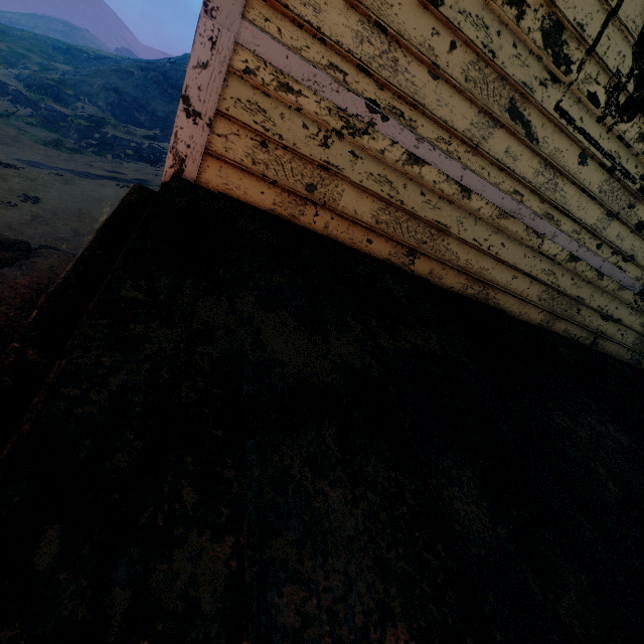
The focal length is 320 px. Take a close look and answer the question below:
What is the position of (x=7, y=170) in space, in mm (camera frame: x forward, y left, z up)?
(13008, 12703, 6118)

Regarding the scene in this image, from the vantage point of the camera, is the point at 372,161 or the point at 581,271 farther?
the point at 581,271

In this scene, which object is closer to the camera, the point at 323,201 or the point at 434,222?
the point at 323,201

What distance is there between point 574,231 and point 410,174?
71.2 inches

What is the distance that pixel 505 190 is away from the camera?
250cm

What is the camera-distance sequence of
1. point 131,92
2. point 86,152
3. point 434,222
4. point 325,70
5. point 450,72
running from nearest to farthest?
point 325,70
point 450,72
point 434,222
point 86,152
point 131,92

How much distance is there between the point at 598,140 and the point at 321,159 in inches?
89.3

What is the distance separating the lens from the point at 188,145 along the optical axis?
1.78 m

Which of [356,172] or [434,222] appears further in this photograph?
[434,222]

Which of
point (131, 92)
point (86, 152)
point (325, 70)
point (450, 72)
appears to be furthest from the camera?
point (131, 92)

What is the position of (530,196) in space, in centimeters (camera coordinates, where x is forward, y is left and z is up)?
(260, -169, 101)

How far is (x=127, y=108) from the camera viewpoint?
100 feet

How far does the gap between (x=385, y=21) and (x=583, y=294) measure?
311 cm

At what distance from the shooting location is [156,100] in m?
31.4

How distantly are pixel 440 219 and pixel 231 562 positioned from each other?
97.0 inches

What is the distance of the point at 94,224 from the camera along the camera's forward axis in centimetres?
1216

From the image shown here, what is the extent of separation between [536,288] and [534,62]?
1.81 m

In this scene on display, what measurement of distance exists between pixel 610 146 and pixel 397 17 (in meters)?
2.07

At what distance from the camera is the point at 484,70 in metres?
2.06

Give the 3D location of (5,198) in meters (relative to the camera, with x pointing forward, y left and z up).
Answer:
(10.85, 10.67, 4.15)

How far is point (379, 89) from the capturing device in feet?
6.39

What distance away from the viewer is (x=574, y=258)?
304 centimetres

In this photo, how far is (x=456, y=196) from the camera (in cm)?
239
